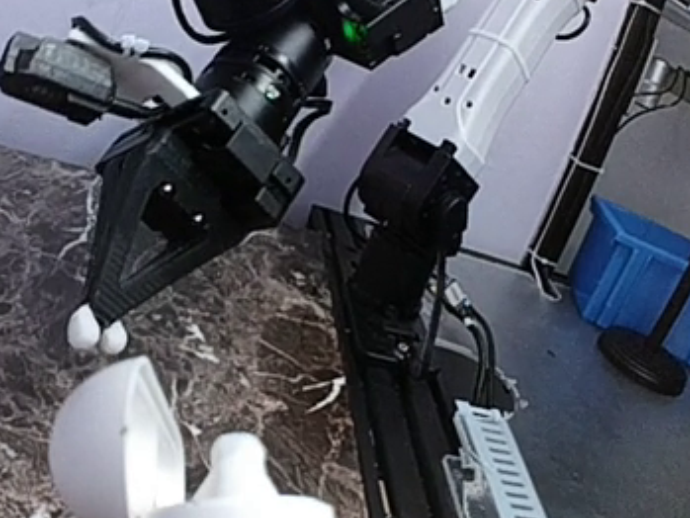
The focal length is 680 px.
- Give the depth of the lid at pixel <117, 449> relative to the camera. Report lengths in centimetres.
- 7.5 centimeters
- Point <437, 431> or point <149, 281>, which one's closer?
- Point <149, 281>
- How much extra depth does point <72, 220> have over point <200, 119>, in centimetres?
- 24.9 centimeters
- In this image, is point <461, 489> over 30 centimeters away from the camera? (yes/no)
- Yes
